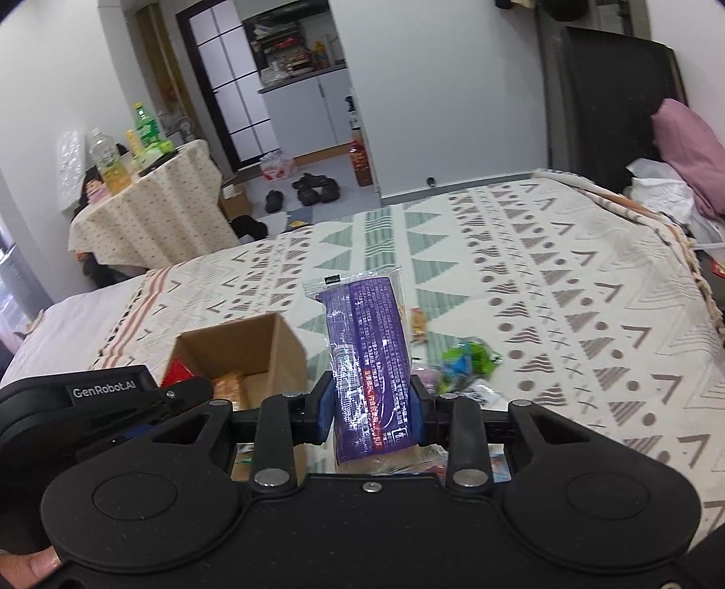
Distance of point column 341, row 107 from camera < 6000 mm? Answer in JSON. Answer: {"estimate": true}
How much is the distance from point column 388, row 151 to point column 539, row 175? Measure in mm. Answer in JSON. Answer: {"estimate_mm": 992}
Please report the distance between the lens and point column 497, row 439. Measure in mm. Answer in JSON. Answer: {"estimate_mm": 85}
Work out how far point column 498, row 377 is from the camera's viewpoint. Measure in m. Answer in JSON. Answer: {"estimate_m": 0.339}
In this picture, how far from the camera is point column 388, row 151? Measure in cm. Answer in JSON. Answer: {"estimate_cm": 152.1}
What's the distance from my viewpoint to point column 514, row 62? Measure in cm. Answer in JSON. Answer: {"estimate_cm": 116.0}
